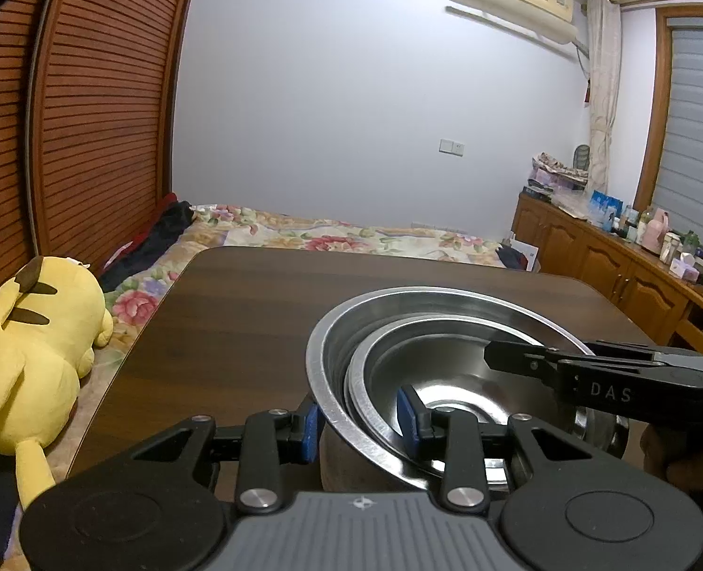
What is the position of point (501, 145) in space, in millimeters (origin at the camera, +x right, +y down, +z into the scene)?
(1011, -981, 2103)

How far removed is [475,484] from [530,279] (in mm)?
548

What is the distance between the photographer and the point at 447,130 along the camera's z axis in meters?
2.05

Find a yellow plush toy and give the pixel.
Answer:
(36, 355)

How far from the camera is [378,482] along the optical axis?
0.10m

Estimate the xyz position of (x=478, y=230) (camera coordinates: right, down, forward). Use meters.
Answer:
(0.904, -0.403, 2.371)

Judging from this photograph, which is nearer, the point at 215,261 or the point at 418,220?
the point at 215,261

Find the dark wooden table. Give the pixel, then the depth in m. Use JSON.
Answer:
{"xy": [230, 327], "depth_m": 0.311}

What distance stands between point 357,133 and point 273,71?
664 millimetres

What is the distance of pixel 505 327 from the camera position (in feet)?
0.71

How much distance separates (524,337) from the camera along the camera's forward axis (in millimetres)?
212

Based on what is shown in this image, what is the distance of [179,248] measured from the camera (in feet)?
3.29

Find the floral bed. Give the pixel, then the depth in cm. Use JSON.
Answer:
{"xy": [342, 232], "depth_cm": 145.2}

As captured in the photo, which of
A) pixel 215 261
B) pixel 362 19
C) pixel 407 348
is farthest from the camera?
pixel 362 19

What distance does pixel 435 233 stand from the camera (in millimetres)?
1583

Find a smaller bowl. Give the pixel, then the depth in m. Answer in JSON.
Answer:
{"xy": [455, 387], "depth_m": 0.210}

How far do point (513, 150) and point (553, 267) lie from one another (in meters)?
0.88

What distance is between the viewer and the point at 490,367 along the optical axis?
19.5 centimetres

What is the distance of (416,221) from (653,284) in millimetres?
1550

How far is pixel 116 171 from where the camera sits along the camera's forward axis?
32.26 inches

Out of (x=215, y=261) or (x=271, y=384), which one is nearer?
(x=271, y=384)
